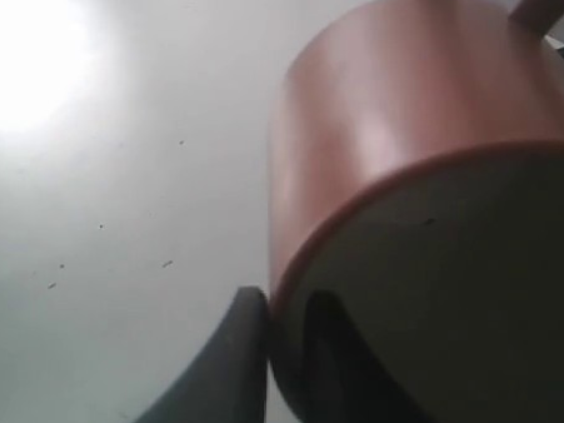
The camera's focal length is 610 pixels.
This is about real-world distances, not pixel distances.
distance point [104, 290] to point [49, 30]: 38.9 cm
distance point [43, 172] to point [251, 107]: 18.6 cm
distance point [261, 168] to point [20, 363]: 22.0 cm
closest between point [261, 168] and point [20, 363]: point [20, 363]
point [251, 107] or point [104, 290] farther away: point [251, 107]
